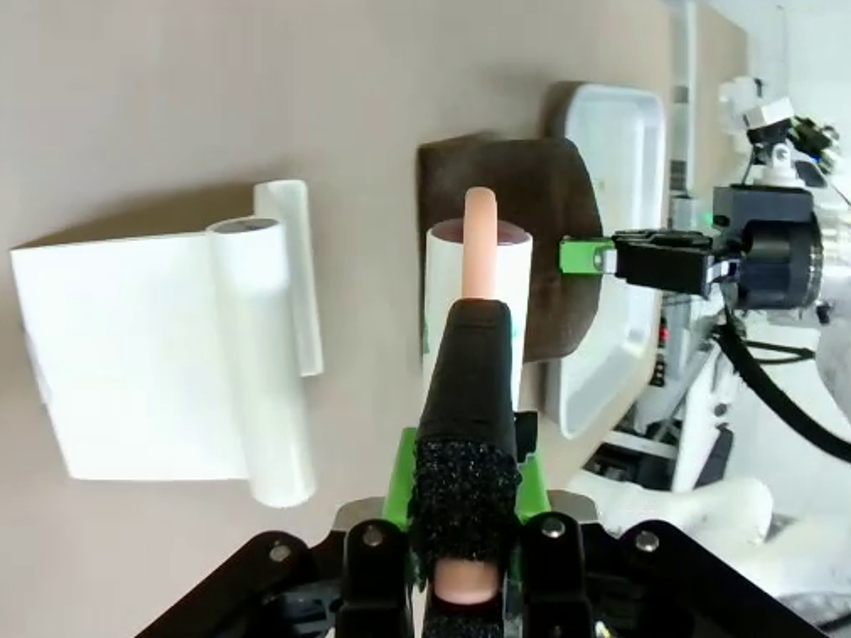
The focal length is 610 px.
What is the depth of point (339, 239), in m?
0.345
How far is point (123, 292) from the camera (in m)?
0.207
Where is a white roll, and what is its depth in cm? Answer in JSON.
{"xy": [250, 263], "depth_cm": 19.2}
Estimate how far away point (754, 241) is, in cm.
36.1
